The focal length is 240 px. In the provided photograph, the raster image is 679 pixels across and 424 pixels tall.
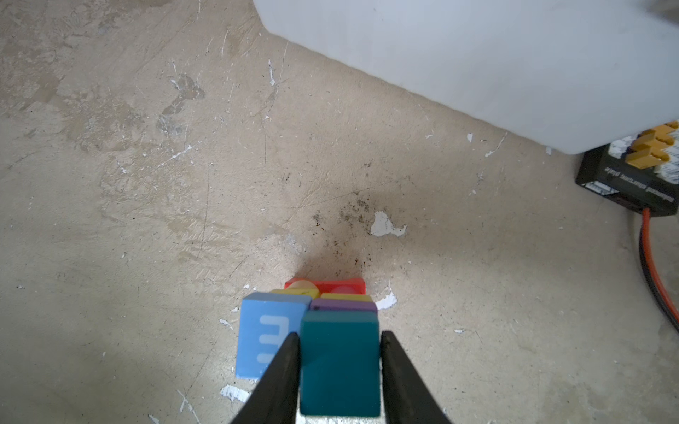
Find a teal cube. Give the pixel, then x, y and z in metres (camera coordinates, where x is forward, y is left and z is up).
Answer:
[340, 363], at (0.085, 0.000, -0.051)

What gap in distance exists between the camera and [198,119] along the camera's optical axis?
0.742 feet

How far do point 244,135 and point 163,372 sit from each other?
0.203 m

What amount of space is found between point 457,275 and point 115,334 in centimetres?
29.6

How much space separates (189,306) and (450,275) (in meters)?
0.225

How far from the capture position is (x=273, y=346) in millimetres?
99

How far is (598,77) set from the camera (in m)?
0.135

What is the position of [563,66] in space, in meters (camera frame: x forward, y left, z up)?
(0.137, -0.130, 0.078)

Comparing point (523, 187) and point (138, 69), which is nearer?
point (523, 187)

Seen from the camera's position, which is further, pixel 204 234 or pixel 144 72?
pixel 144 72

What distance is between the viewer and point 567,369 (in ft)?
0.631

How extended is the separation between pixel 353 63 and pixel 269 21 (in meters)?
0.082

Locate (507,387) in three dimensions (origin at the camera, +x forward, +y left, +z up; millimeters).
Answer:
(191, -136, -134)

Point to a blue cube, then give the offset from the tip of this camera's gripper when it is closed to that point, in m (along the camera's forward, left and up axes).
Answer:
(262, 337), offset (0.005, 0.031, 0.000)

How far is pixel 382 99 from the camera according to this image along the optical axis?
225 mm

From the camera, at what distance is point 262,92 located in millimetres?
229

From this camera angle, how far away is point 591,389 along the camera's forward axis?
19.0 cm

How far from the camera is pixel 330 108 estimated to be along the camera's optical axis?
0.225 m
